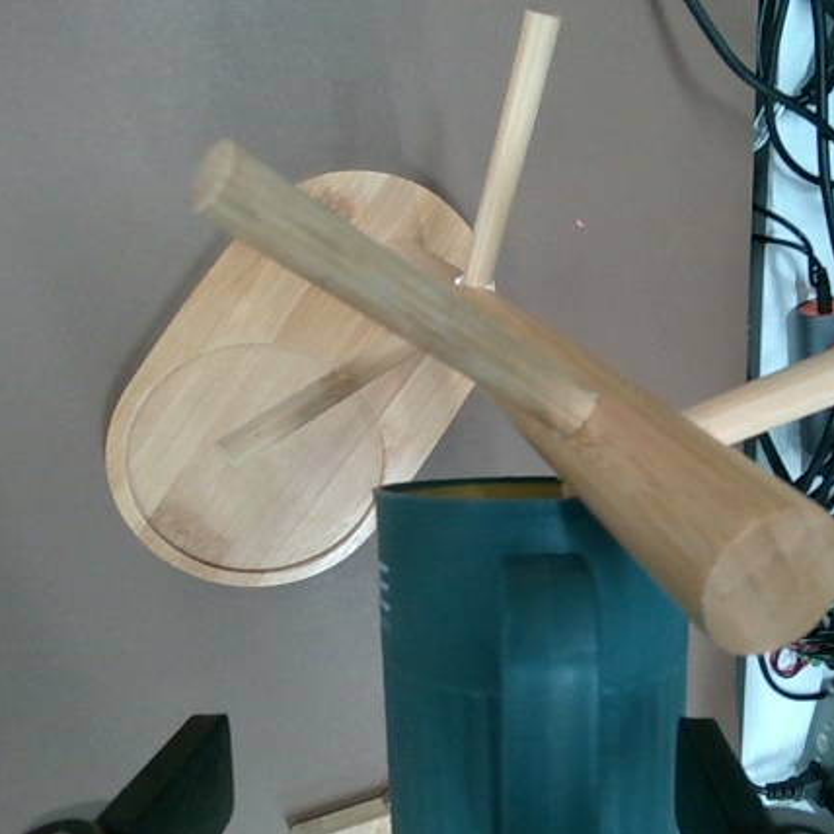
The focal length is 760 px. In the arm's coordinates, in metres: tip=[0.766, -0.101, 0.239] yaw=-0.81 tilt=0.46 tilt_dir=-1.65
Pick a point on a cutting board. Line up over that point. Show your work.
Cutting board: at (254, 332)
Going straight down, the gripper lands at: (453, 761)
Offset right in the picture ≈ -0.027 m
Offset up in the picture ≈ 0.045 m
Picture right, in the arm's axes = (cos(yaw), sin(yaw)) = (cos(-0.81), sin(-0.81)) = (0.689, -0.724)
Picture up, in the arm's axes = (-sin(yaw), cos(yaw)) = (0.724, 0.689)
Move = offset right × picture right + offset up × picture up = -0.027 × (0.689, -0.724) + 0.045 × (0.724, 0.689) = (0.014, 0.051) m
Target = tip + move = (0.766, -0.101) + (0.014, 0.051) = (0.780, -0.050) m
Length of the move = √(0.014² + 0.051²) = 0.053 m
Lined up already (within 0.02 m)? 0.053 ≥ 0.02, so no
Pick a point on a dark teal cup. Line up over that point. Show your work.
Dark teal cup: at (536, 647)
Going straight down, the gripper lands at: (453, 761)
Offset right in the picture ≈ 0.013 m
Offset up in the picture ≈ 0.039 m
Picture right, in the arm's axes = (cos(yaw), sin(yaw)) = (cos(-0.81), sin(-0.81)) = (0.689, -0.724)
Picture up, in the arm's axes = (-sin(yaw), cos(yaw)) = (0.724, 0.689)
Move = offset right × picture right + offset up × picture up = 0.013 × (0.689, -0.724) + 0.039 × (0.724, 0.689) = (0.037, 0.017) m
Target = tip + move = (0.766, -0.101) + (0.037, 0.017) = (0.803, -0.084) m
Length of the move = √(0.037² + 0.017²) = 0.041 m
Lined up already (within 0.02 m)? 0.041 ≥ 0.02, so no
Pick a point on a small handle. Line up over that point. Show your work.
Small handle: at (548, 735)
Going straight down, the gripper lands at: (453, 761)
Offset right in the picture ≈ 0.014 m
Offset up in the picture ≈ 0.022 m
Picture right, in the arm's axes = (cos(yaw), sin(yaw)) = (cos(-0.81), sin(-0.81)) = (0.689, -0.724)
Picture up, in the arm's axes = (-sin(yaw), cos(yaw)) = (0.724, 0.689)
Move = offset right × picture right + offset up × picture up = 0.014 × (0.689, -0.724) + 0.022 × (0.724, 0.689) = (0.026, 0.005) m
Target = tip + move = (0.766, -0.101) + (0.026, 0.005) = (0.792, -0.096) m
Length of the move = √(0.026² + 0.005²) = 0.026 m
Lined up already (within 0.02 m)? 0.026 ≥ 0.02, so no
